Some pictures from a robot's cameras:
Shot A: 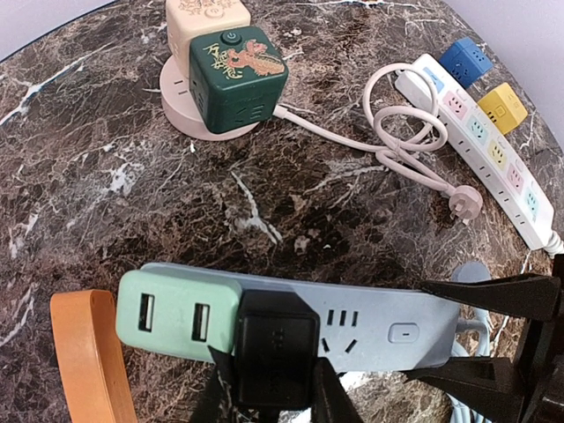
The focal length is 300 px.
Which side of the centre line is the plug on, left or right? right
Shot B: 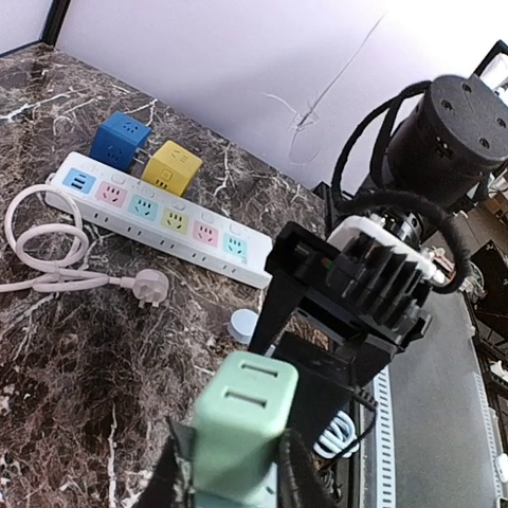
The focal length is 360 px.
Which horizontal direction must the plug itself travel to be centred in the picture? right
